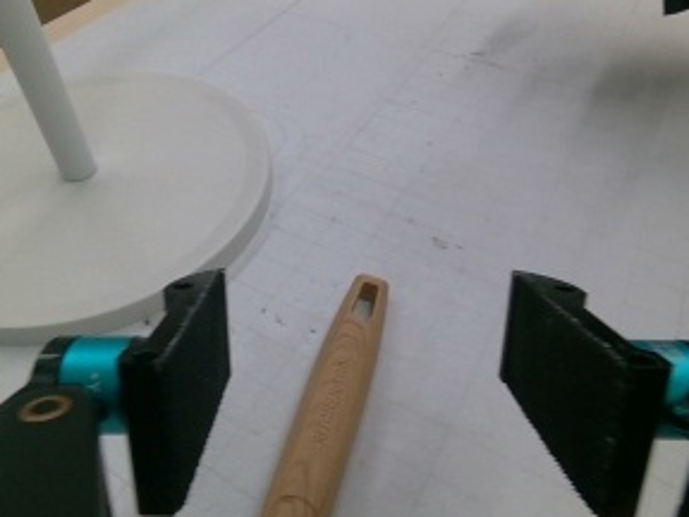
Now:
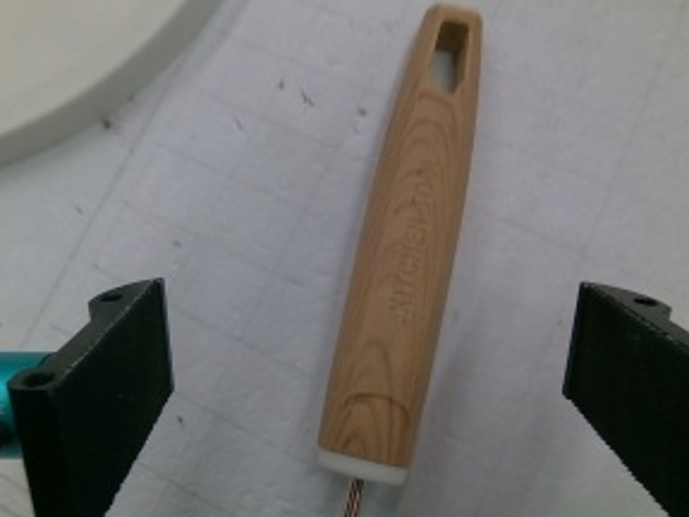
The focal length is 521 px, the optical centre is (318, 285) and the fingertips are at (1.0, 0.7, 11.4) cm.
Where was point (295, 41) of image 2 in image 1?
[275, 286]
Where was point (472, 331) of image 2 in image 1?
[372, 475]
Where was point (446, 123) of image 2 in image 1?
[359, 337]
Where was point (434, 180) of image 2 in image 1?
[347, 369]
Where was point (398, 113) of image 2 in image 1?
[332, 331]
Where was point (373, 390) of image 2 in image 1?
[295, 493]
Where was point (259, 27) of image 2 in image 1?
[254, 276]
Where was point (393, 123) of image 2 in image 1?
[329, 336]
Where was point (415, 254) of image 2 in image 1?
[332, 411]
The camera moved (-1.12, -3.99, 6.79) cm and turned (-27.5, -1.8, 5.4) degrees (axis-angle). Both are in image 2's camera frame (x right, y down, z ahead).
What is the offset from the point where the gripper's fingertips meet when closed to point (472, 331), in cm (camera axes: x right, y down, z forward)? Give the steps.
Same point in image 1: (372, 475)
Lens distortion: small
Without the rotation = (372, 475) rotated by (27.5, 1.8, -5.4) degrees = (391, 211)
Parallax in y = 211 - 331 = -120 px
Pixels from centre = 211 - 285 = -74 px
Depth = (focal length × move down - pixels from centre × move ahead) / parallax = (521 × (-3.99) - (-74) × 6.79) / (-120) = (-2078.79 - (-502.46)) / (-120) = -1576.33 / (-120) = 13.1 cm
Right of the camera = (x - centre x) × depth / focal length = (472 - 318) × 13.1 / 521 = 3.9 cm
Down from the camera = (y - centre y) × depth / focal length = (331 - 285) × 13.1 / 521 = 1.2 cm
From the fingertips = (right, down, depth) - fingertips = (3.9, 1.2, 13.1) - (1.0, 0.7, 11.4) = (2.9, 0.5, 1.7) cm
Would closing now pinch that exact spot? no
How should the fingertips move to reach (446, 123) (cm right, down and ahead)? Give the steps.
Same point in image 1: (359, 337)
Lens distortion: small
Without the rotation = (359, 337) rotated by (27.5, 1.8, -5.4) degrees = (372, 71)
Parallax in x = 372 - 446 = -74 px
Pixels from centre = 372 - 318 = 54 px
Depth = (focal length × move right - pixels from centre × move ahead) / parallax = (521 × (-1.12) - 54 × 6.79) / (-74) = (-583.52 - 366.66) / (-74) = -950.18 / (-74) = 12.8 cm
Right of the camera = (x - centre x) × depth / focal length = (446 - 318) × 12.8 / 521 = 3.1 cm
Down from the camera = (y - centre y) × depth / focal length = (123 - 285) × 12.8 / 521 = -4.0 cm
From the fingertips = (right, down, depth) - fingertips = (3.1, -4.0, 12.8) - (1.0, 0.7, 11.4) = (2.1, -4.7, 1.4) cm
Would closing now pinch that exact spot? no
